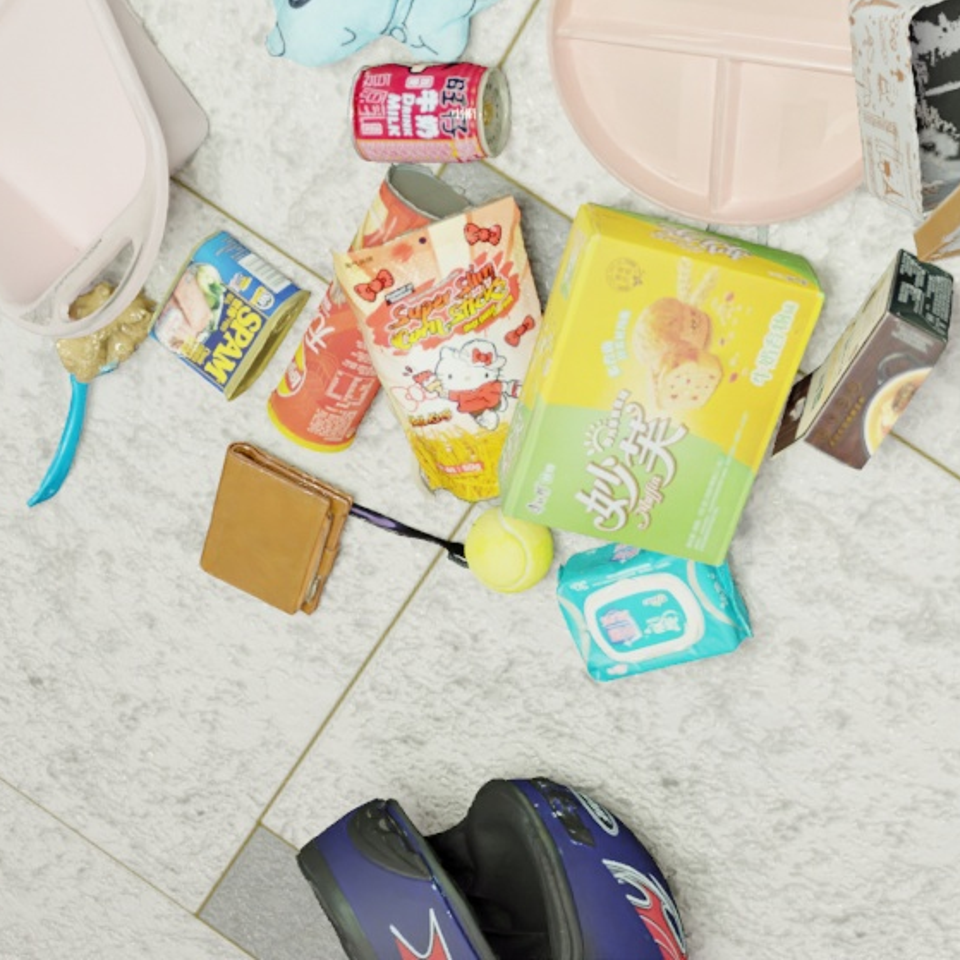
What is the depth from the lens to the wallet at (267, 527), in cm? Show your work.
Edges: (214, 500), (334, 561)
Real size parallel to the image plane ≈ 10.6 cm
Size in the image = √((334 - 214)² + (561 - 500)²) = 135 px
Focal length ≈ 1580 px
Distance from the camera = focal length · real size / size in the image = 1580 · 10.6 / 135 = 124.1 cm
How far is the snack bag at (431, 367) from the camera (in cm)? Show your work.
Edges: (405, 232), (497, 494)
Real size parallel to the image plane ≈ 19.0 cm
Size in the image = √((497 - 405)² + (494 - 232)²) = 278 px
Distance from the camera = focal length · real size / size in the image = 1580 · 19.0 / 278 = 108.0 cm
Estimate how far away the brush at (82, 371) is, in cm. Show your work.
Edges: (145, 294), (28, 504)
Real size parallel to the image plane ≈ 19.0 cm
Size in the image = √((145 - 28)² + (504 - 294)²) = 240 px
Distance from the camera = focal length · real size / size in the image = 1580 · 19.0 / 240 = 125.1 cm
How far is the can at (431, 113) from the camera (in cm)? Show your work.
Edges: (351, 114), (510, 111)
Real size parallel to the image plane ≈ 10.6 cm
Size in the image = √((510 - 351)² + (114 - 111)²) = 159 px
Distance from the camera = focal length · real size / size in the image = 1580 · 10.6 / 159 = 105.3 cm
